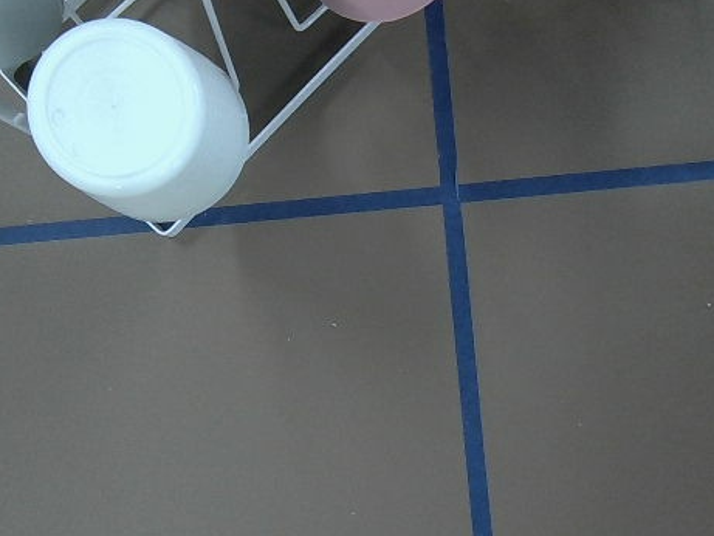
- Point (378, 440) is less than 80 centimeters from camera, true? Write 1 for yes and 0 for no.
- 1
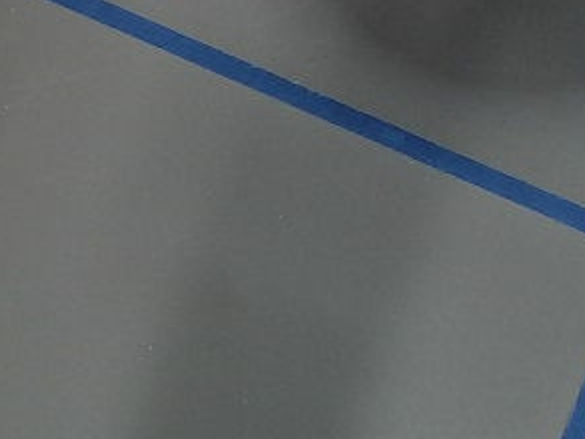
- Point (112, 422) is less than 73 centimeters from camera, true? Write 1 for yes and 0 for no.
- 1
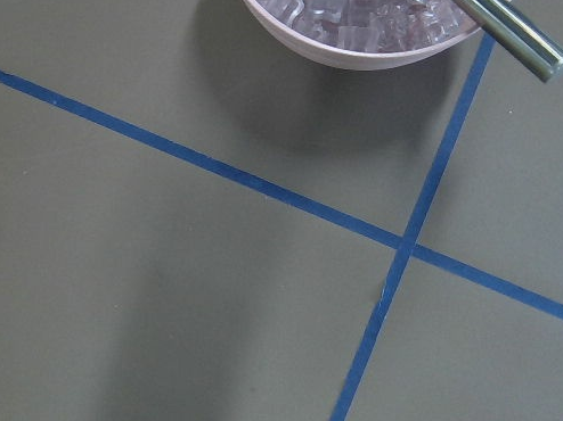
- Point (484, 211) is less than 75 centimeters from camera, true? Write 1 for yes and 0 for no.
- 1
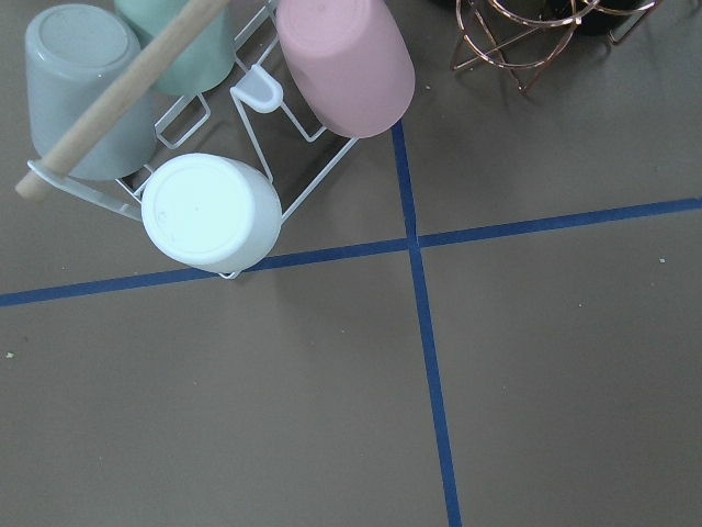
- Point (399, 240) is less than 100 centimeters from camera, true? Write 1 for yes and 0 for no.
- 1
